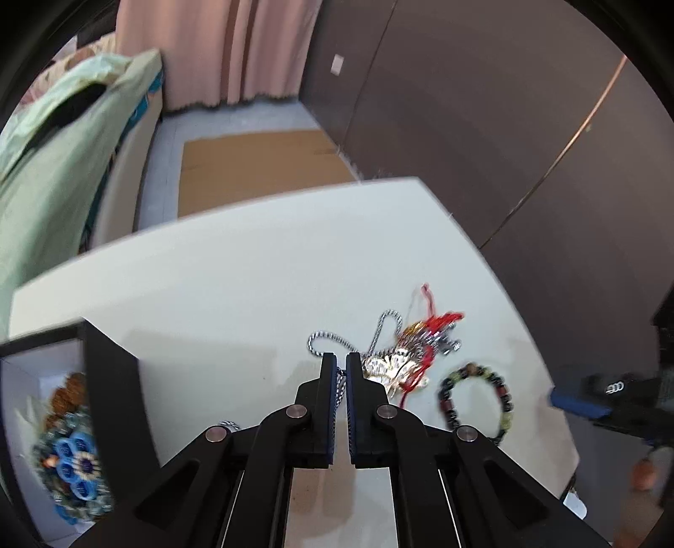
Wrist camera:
what is distance of the spot at 138,245 to the camera
Answer in a sentence.

Looking through the camera, the spot at 138,245 is about 14.7 cm away.

what is distance of the spot at 322,264 to the camera
Answer in a sentence.

Looking through the camera, the spot at 322,264 is about 17.6 cm away.

what is distance of the spot at 386,143 to the camera
Answer in a sentence.

Looking through the camera, the spot at 386,143 is about 75.4 cm away.

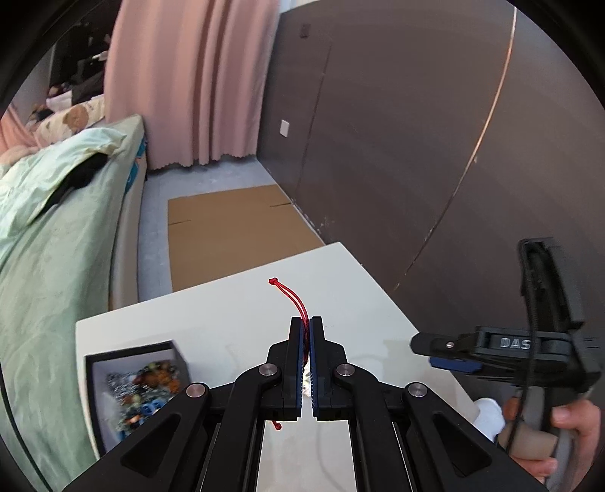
what is distance of the spot at 392,411 to the camera
Answer in a sentence.

Looking through the camera, the spot at 392,411 is about 6.1 cm away.

what is distance of the spot at 291,411 to the camera
Answer in a sentence.

Looking through the camera, the spot at 291,411 is about 6.2 cm away.

what is distance of the spot at 260,190 to the camera
Answer in a sentence.

Looking through the camera, the spot at 260,190 is about 131.2 cm away.

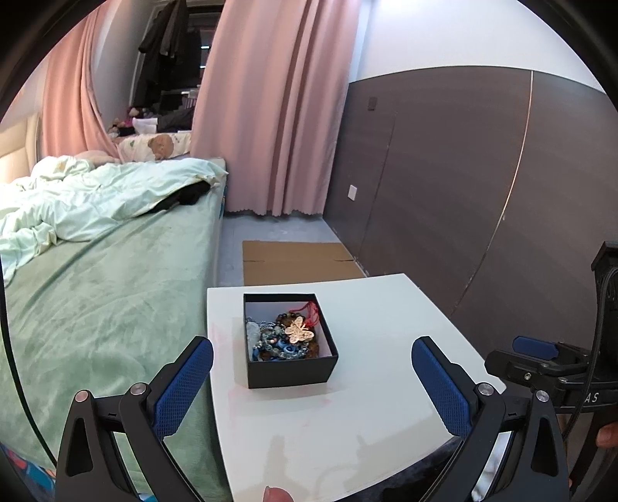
what is distance of the spot at 301,230 to the camera
Answer in a sentence.

Looking through the camera, the spot at 301,230 is about 171.4 cm away.

what is distance of the spot at 459,378 to the camera
Answer in a sentence.

Looking through the camera, the spot at 459,378 is about 6.9 cm away.

what is distance of the spot at 344,426 to the camera
Answer in a sentence.

Looking through the camera, the spot at 344,426 is about 23.2 cm away.

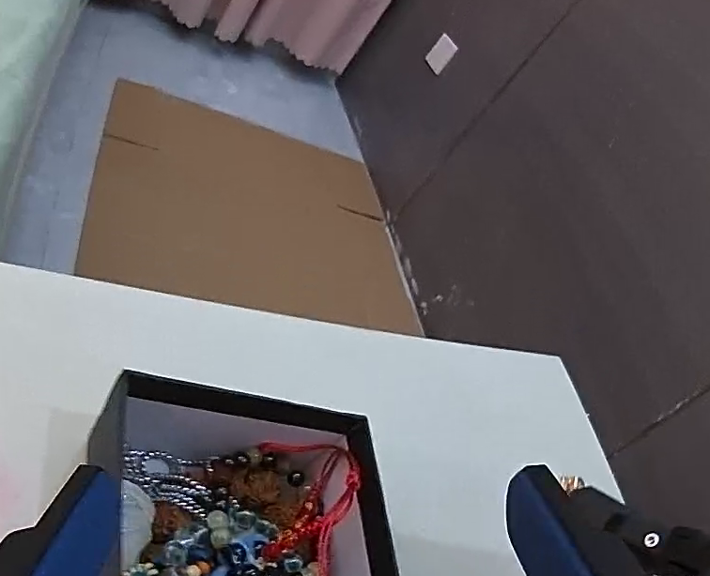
what is distance of the spot at 131,461 to the camera
Answer in a sentence.

Looking through the camera, the spot at 131,461 is about 21.5 cm away.

what is distance of the spot at 540,94 to the camera
Answer in a sentence.

Looking through the camera, the spot at 540,94 is about 103.7 cm away.

what is distance of the spot at 354,383 to the camera
Answer in a sentence.

Looking through the camera, the spot at 354,383 is about 32.9 cm away.

